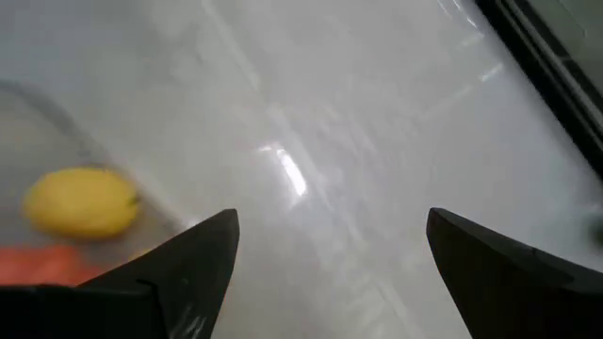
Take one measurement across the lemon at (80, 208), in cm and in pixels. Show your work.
Real size: about 5.0 cm
Edges: (78, 240), (84, 166)
Size in pixels = sqrt((84 - 78)^2 + (240 - 166)^2) = 74 px
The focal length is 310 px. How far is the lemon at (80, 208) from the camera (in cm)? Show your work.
Depth = focal length * real size / size in pixels = 310 * 5.0 / 74 = 20.9 cm
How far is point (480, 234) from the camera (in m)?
0.082
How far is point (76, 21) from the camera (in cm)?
29.2
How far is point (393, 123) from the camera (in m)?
0.307
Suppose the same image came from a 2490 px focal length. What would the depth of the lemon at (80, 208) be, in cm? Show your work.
Depth = focal length * real size / size in pixels = 2490 * 5.0 / 74 = 168.2 cm
